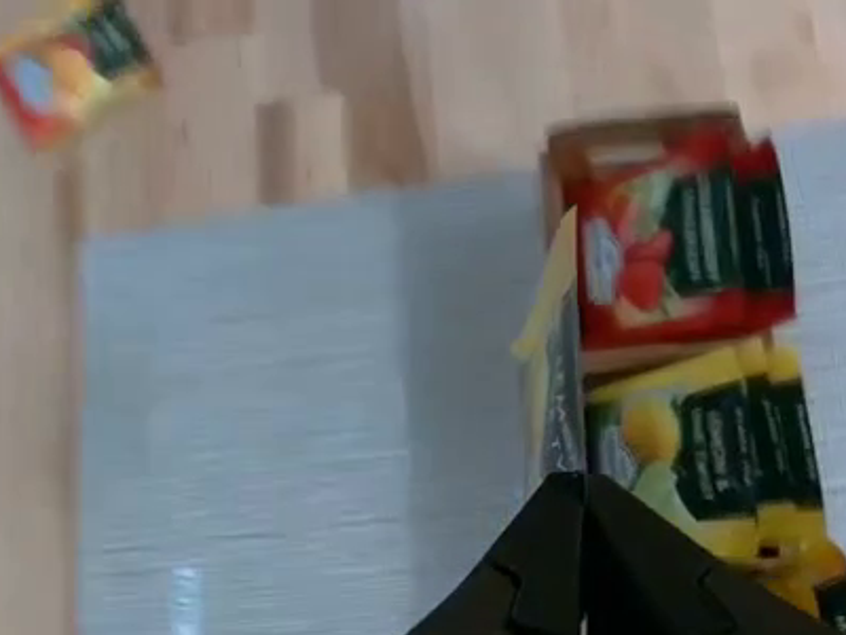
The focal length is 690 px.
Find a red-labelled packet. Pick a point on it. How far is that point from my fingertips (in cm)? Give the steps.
Where the fingertips would meet: pixel (589, 500), depth ≈ 10.9 cm
Red-labelled packet: pixel (686, 242), depth ≈ 23.7 cm
Forward = object depth − fingertip depth = 23.7 − 10.9 = 12.8 cm
Right of the fingertips ≈ 4.6 cm
Down from the fingertips ≈ -6.7 cm
Distance = √(forward² + right² + down²) = √(12.8² + 4.6² + (-6.7)²) = 15.2 cm
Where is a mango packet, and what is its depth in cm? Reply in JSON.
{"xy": [75, 64], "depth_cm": 34.3}
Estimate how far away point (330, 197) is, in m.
0.32
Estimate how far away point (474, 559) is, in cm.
28.9
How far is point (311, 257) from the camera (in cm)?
31.9
